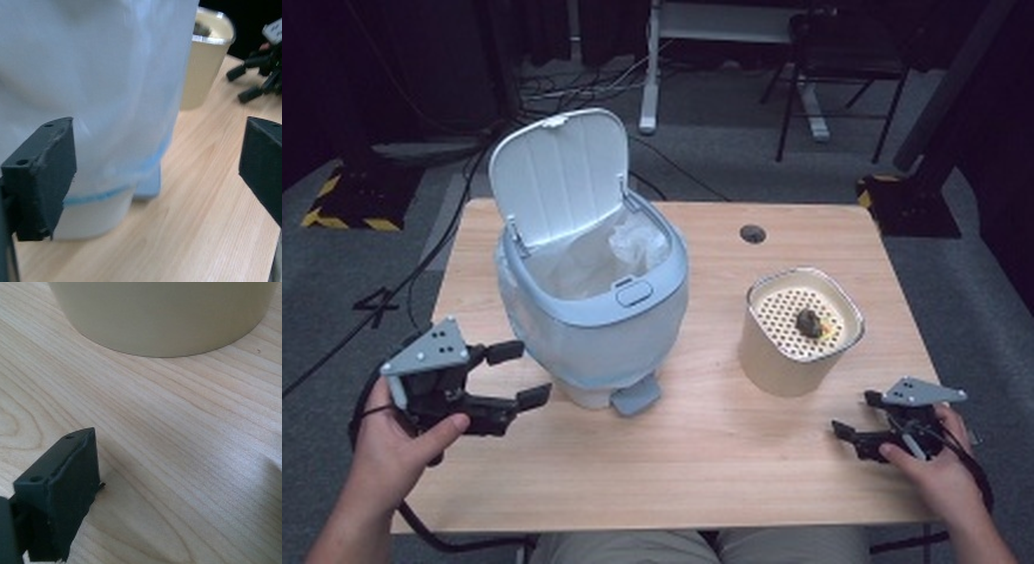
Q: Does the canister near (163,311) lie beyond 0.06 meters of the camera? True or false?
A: true
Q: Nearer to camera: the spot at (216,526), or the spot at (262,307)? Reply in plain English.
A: Of the spot at (262,307) and the spot at (216,526), the one nearer the lens is the spot at (216,526).
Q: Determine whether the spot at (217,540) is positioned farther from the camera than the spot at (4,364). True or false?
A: false
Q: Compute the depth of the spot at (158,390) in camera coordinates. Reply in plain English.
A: In this image, the depth of the spot at (158,390) is roughly 0.125 meters.
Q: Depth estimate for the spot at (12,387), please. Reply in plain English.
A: The depth at the spot at (12,387) is 0.134 meters.
